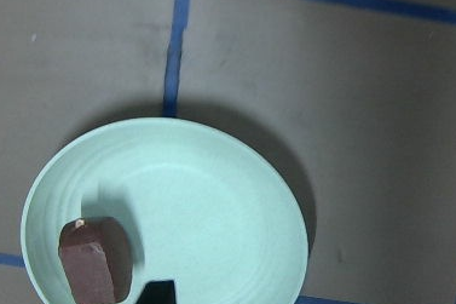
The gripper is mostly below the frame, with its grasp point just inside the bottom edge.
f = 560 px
| fingertip plane to the plate @ 209,217 (inches) | 9.5 |
| the plate @ 209,217 lateral offset from jaws (inches; count left as positive) | +3.1 |
